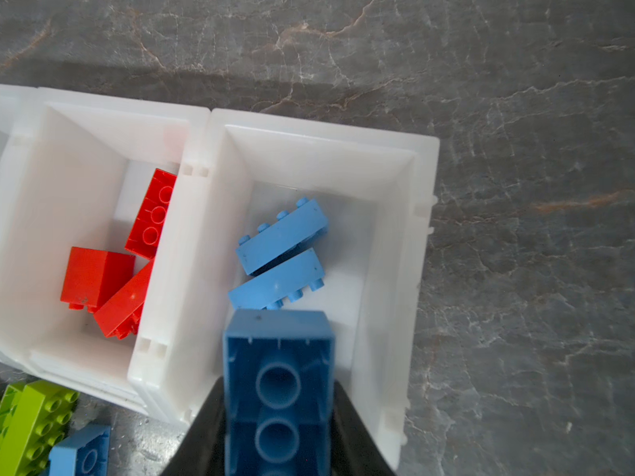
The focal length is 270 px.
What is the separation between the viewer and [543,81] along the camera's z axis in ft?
0.742

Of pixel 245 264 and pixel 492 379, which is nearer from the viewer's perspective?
pixel 245 264

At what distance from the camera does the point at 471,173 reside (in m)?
0.216

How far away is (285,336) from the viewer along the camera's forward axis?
0.237 ft

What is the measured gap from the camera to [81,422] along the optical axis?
0.189 metres

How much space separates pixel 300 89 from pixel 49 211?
0.208 m

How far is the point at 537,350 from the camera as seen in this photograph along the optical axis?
0.199 m

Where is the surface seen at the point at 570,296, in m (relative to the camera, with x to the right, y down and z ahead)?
(0.166, 0.036, 0.204)

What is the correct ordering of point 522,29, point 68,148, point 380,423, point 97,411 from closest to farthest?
point 380,423, point 68,148, point 97,411, point 522,29

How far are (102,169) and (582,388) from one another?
367mm

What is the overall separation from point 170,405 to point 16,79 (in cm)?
35.7

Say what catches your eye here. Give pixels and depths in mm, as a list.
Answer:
- held blue brick [277, 357]: 73 mm

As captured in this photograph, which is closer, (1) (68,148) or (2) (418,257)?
(2) (418,257)

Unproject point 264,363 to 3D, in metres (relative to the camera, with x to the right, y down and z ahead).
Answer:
(-0.015, 0.033, 0.073)

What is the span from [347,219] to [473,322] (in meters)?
0.108

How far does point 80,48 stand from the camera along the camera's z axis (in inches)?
9.49

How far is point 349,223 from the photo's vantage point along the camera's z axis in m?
0.209

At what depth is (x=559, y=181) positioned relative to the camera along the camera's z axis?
8.46 inches
